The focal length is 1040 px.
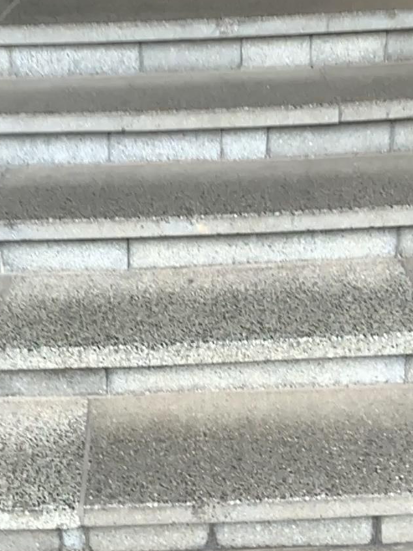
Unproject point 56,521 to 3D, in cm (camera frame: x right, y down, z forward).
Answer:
(-26, 43, 181)

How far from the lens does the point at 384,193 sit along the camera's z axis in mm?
2419

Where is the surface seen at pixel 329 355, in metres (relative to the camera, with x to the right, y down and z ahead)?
(0.25, 0.16, 2.10)

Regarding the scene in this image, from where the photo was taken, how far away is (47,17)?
9.34ft

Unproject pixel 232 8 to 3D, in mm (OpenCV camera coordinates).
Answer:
(72, -744, 2910)

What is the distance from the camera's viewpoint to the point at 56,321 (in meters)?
2.16

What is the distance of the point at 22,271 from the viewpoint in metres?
2.27

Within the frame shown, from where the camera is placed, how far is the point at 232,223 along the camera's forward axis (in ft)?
7.67

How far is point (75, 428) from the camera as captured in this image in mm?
1997

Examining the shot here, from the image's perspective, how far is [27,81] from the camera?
106 inches

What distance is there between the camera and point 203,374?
2.12m

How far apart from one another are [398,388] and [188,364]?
428 mm

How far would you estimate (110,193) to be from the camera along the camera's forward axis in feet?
7.82
